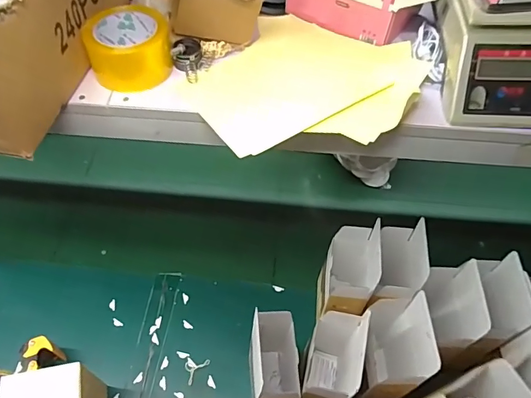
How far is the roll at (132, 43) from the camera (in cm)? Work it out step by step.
Opposite edges: (81, 40), (171, 40)
Physical size ≈ 11.7 cm
Size in pixels = 171 - 81 = 90 px
Focal length ≈ 420 px
Distance = focal length · physical size / size in pixels = 420 · 11.7 / 90 = 54.6 cm
